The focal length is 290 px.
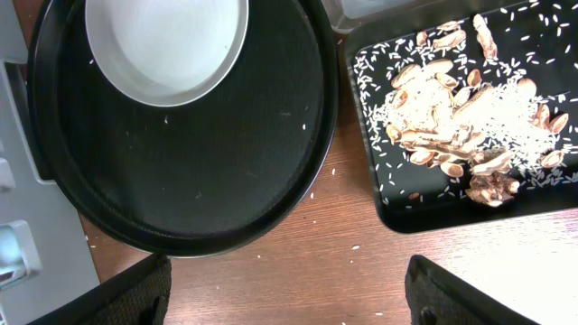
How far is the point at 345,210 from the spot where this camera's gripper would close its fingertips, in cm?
22.2

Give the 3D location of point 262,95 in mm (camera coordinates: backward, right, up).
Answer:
(-310, -25, 70)

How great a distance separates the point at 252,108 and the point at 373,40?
0.139m

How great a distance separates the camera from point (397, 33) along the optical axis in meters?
0.278

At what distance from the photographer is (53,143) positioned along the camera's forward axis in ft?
1.169

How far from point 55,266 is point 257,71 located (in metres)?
0.321

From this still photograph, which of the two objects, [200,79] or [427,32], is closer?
[427,32]

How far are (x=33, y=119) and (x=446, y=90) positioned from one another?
0.457m

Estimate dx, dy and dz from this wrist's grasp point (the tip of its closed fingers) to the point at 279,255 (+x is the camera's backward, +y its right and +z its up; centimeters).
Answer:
(-23.2, -0.8, -7.0)

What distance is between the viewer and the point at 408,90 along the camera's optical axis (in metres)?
0.279

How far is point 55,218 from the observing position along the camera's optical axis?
0.347m

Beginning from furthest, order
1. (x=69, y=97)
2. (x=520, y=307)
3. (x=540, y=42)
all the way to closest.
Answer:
(x=69, y=97) > (x=520, y=307) > (x=540, y=42)

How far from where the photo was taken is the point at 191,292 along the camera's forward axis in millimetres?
355

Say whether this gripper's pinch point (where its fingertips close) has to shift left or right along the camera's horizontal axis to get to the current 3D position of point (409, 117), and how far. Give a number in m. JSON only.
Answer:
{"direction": "right", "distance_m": 0.118}

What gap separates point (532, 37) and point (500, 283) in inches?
9.10

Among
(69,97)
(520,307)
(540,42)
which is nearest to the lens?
(540,42)

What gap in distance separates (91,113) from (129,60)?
0.084 m

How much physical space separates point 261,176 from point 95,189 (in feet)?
0.715

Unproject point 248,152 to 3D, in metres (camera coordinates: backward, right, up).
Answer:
(-0.319, -0.041, 0.011)

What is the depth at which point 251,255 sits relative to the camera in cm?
33.4

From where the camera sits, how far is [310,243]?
31.8 cm

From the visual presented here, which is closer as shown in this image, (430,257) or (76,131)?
(430,257)

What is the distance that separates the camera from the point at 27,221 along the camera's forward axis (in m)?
0.320

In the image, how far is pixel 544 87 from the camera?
259mm

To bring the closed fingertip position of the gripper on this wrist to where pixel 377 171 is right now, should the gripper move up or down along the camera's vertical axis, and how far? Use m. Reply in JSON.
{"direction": "up", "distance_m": 0.026}

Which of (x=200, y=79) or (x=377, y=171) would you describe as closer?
(x=377, y=171)

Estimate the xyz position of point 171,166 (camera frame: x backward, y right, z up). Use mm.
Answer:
(-341, -134, -5)
